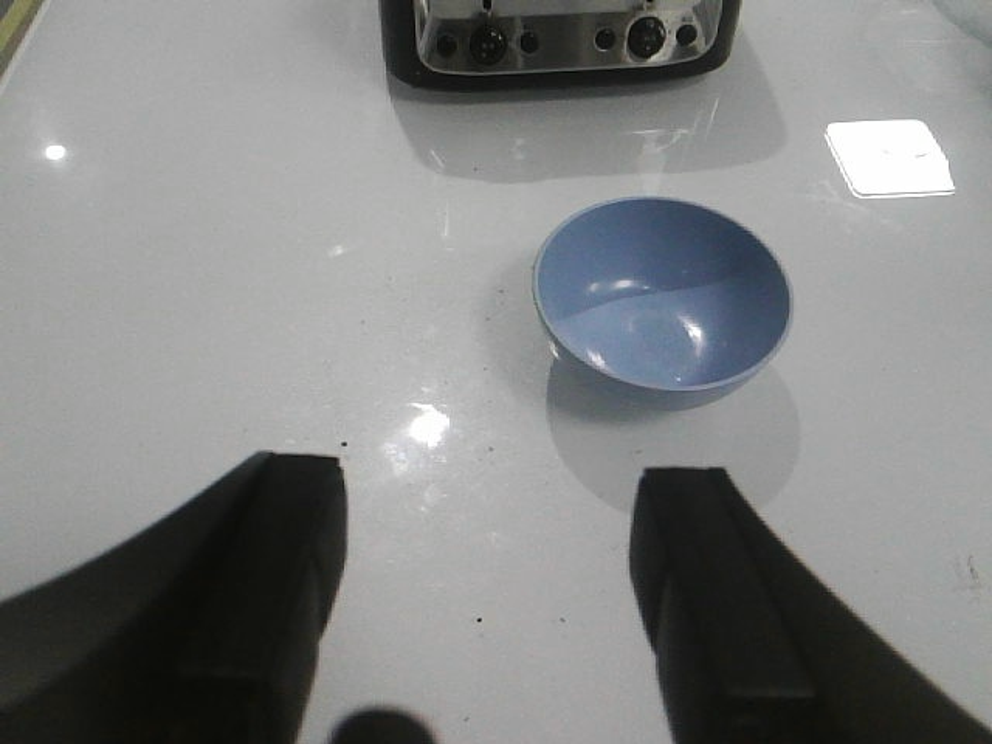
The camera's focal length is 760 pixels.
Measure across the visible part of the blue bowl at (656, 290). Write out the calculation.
Real span ≈ 13.3 cm
Edges: (547, 240), (776, 350)
Apparent span = sqrt((776 - 547)^2 + (350 - 240)^2) = 254 px
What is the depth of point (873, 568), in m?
0.362
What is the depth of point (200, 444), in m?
0.404
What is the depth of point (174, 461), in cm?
39.8
